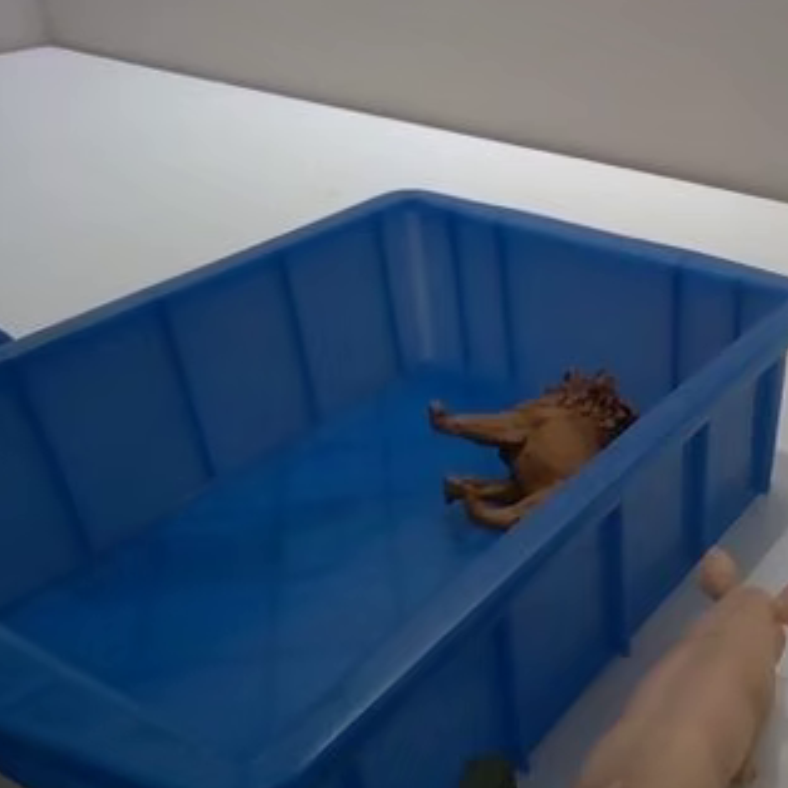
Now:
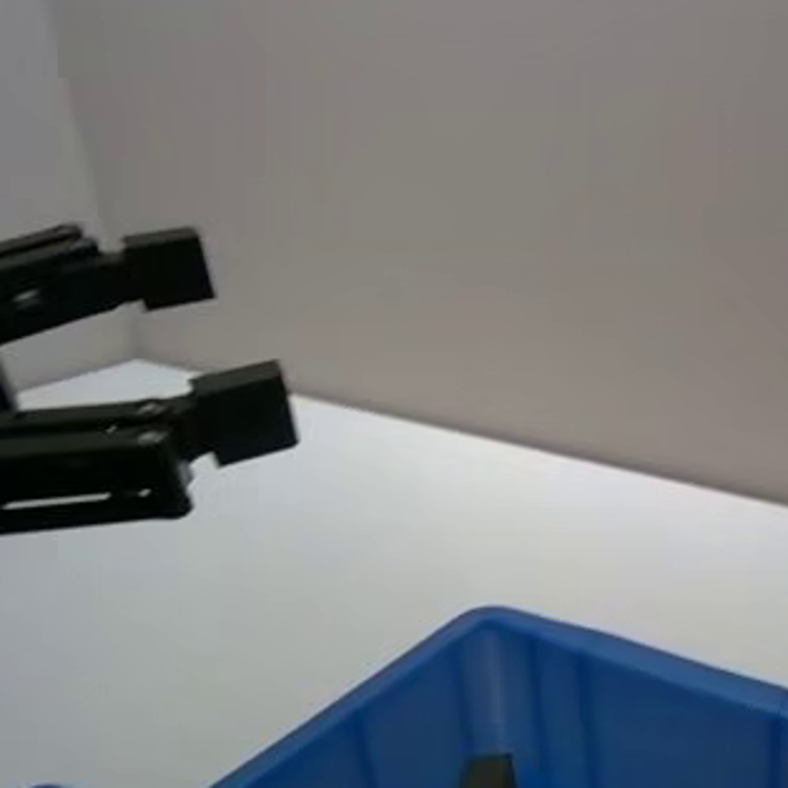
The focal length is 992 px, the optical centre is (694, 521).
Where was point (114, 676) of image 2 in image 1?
[45, 294]
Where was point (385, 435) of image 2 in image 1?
[318, 118]
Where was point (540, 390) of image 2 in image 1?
[477, 70]
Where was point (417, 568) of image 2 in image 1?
hidden
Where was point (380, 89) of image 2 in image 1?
out of view
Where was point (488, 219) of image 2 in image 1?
out of view
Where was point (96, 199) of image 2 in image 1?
out of view
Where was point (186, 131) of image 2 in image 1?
out of view
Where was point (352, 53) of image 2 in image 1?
out of view
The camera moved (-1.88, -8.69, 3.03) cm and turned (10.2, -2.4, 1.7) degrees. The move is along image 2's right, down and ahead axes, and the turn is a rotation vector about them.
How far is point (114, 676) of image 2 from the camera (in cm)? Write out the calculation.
Match in image 1: (45, 294)
Lens distortion: too large to triangulate
Depth ~ 46.1 cm
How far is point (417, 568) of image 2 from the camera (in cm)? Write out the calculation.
Match in image 1: hidden, so can't triangulate
Depth ~ 54.7 cm
